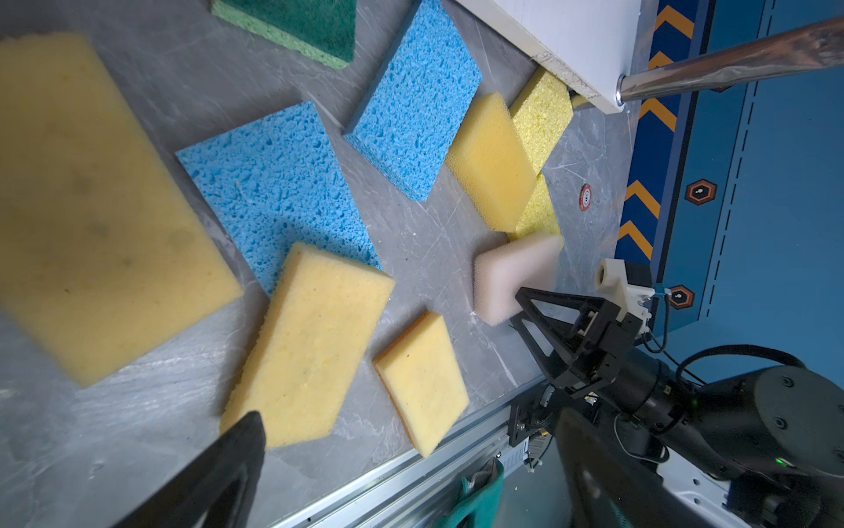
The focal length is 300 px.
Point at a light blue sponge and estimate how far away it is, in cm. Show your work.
Location: (274, 192)
Opposite edges: (227, 232), (346, 182)
Size in the image = sqrt((346 - 227)**2 + (232 - 182)**2) = 129 px
Physical size ~ 7.3 cm
Distance from the camera = focal length * physical size / size in the image = 300 * 7.3 / 129 = 17.0 cm
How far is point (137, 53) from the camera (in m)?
0.134
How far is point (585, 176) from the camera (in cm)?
46.8
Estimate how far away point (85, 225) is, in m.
0.117
